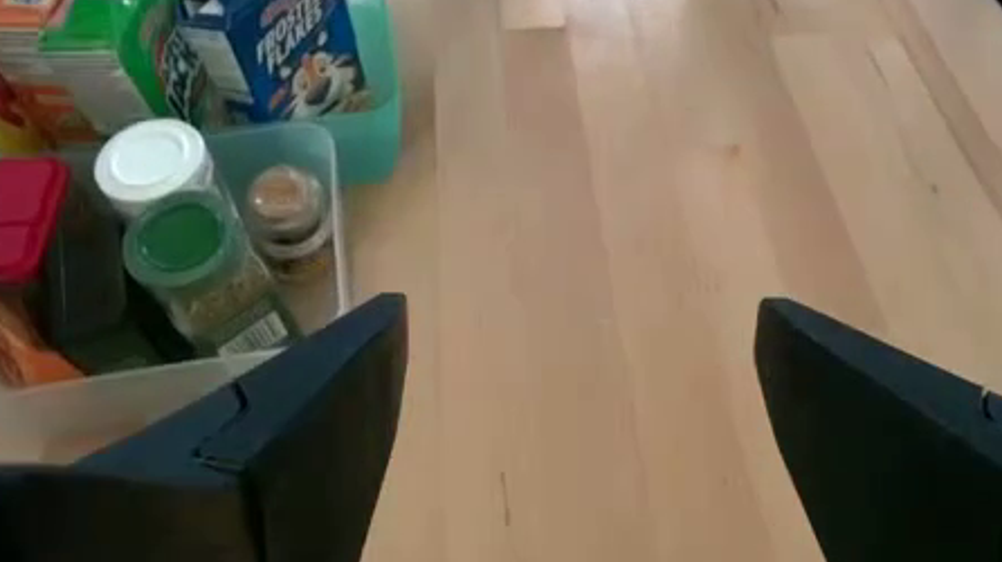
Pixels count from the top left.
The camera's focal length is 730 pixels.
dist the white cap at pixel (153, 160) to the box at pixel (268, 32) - 93 millimeters
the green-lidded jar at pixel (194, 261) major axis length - 74 millimeters
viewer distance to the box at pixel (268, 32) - 361 millimeters
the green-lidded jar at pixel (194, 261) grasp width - 37 millimeters
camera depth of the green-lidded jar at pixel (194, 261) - 277 millimeters
